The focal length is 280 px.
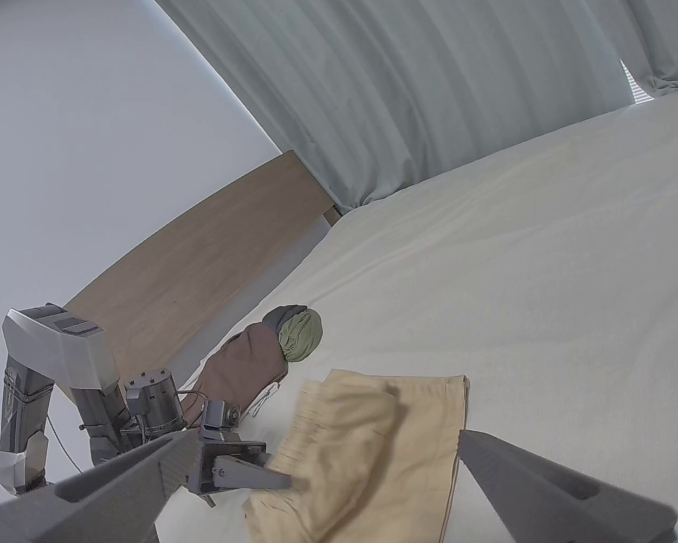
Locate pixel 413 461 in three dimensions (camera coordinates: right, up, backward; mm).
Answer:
(80, -196, -250)

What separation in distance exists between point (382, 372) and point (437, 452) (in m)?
0.157

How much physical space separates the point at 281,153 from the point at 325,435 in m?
1.539

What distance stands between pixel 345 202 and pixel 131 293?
44.74 inches

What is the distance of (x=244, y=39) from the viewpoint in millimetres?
1154

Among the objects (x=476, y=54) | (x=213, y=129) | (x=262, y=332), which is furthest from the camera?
(x=213, y=129)

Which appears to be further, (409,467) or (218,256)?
(218,256)

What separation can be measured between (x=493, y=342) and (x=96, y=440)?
19.53 inches

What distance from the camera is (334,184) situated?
4.961 ft

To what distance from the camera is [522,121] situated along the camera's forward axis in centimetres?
88.5

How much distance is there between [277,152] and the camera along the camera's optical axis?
4.901 ft

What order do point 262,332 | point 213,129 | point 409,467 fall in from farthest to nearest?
1. point 213,129
2. point 262,332
3. point 409,467

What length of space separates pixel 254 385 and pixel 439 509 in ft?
1.425

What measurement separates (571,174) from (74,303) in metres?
1.478

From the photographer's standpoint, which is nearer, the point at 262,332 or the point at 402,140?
the point at 262,332

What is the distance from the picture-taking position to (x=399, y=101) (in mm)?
1098

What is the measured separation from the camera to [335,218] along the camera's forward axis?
1578mm

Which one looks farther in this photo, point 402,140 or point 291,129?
point 291,129

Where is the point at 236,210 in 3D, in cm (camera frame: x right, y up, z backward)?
(-46.1, 27.8, -120.9)

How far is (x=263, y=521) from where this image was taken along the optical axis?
198mm

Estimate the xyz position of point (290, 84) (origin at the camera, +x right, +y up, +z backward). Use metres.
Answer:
(-0.228, 0.926, -1.242)

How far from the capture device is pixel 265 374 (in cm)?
55.4

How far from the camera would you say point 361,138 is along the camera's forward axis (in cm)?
127.3
